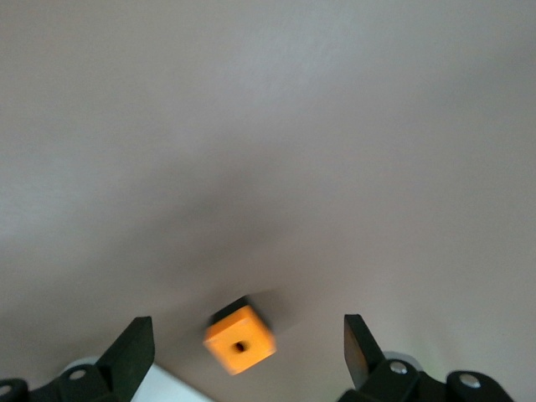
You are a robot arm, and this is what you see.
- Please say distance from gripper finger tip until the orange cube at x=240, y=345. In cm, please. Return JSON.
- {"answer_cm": 37.3}
